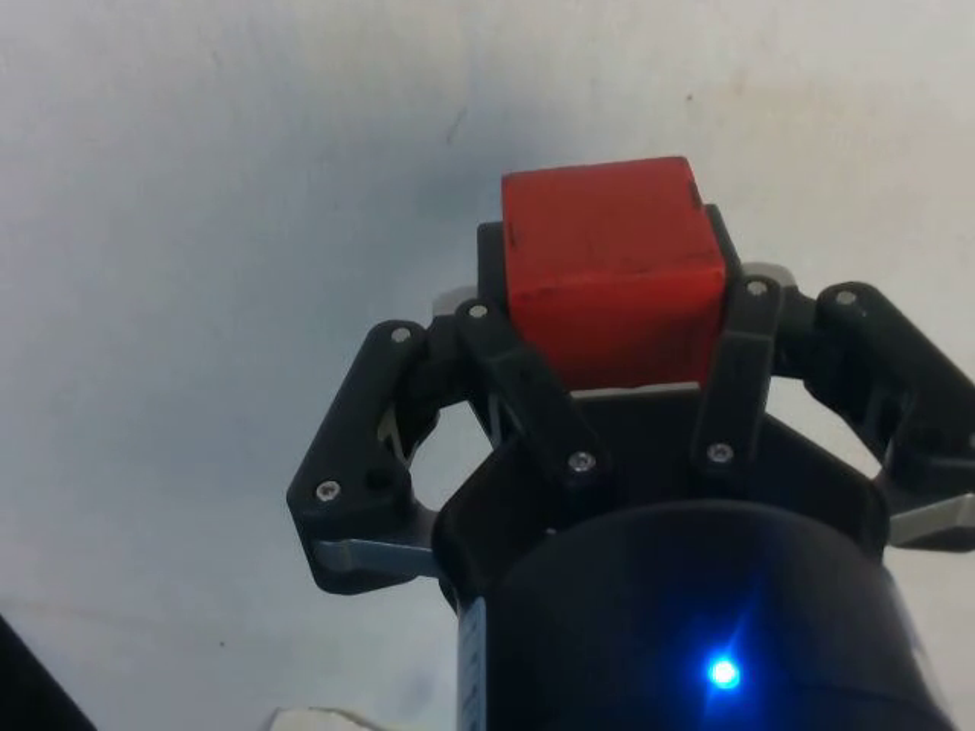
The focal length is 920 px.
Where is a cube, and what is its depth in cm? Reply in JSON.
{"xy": [610, 271], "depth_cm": 17.8}
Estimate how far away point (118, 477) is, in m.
0.46
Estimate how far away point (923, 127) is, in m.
0.34
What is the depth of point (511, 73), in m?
0.32
